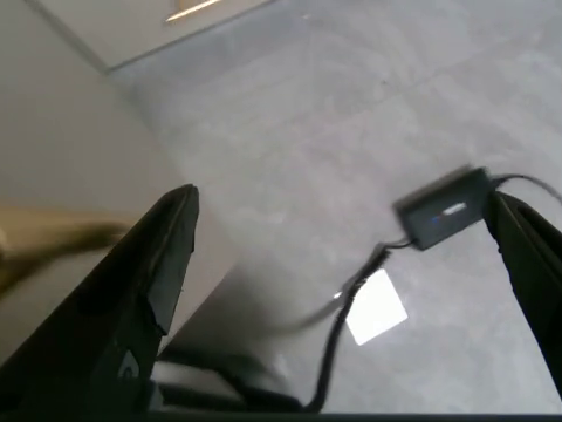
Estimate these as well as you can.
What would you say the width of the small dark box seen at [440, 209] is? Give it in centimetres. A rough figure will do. 12
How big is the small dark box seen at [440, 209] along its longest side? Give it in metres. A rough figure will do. 0.23
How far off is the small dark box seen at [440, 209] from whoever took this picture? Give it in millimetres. 832
